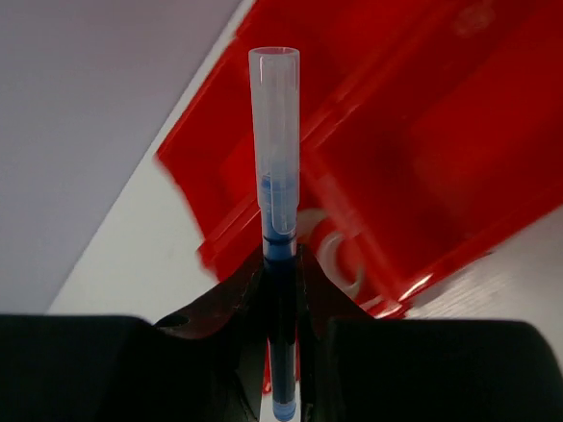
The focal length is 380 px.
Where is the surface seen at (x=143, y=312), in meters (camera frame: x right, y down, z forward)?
(-0.191, 0.142, 0.535)

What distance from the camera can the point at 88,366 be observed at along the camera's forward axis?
0.106ft

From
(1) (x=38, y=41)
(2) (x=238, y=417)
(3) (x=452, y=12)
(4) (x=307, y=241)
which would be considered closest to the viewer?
(2) (x=238, y=417)

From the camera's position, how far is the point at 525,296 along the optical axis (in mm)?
235

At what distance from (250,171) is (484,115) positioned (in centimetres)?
22.6

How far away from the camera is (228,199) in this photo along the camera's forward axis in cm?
41.2

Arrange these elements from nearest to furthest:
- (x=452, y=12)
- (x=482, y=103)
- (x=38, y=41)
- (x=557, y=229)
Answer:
(x=452, y=12)
(x=557, y=229)
(x=482, y=103)
(x=38, y=41)

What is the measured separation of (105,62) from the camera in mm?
398

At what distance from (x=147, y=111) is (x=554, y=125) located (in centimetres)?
42.8

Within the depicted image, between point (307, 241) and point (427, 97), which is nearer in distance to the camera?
point (427, 97)

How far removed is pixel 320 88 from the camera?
0.309 metres

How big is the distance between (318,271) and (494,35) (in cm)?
21.2

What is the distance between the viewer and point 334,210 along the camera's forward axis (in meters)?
0.238

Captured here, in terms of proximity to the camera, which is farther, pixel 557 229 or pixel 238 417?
pixel 557 229

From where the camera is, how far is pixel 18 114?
1.321 ft

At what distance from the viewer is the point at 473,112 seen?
252 mm

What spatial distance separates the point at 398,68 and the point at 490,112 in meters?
0.078

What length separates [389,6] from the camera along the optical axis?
28.8 centimetres

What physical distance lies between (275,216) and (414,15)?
175mm

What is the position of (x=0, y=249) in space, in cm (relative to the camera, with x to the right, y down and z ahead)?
(-40.6, 5.6, 56.0)

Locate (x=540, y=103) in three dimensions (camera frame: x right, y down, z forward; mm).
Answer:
(162, -67, 226)

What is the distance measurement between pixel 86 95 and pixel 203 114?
0.548ft

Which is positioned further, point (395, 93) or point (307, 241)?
point (307, 241)
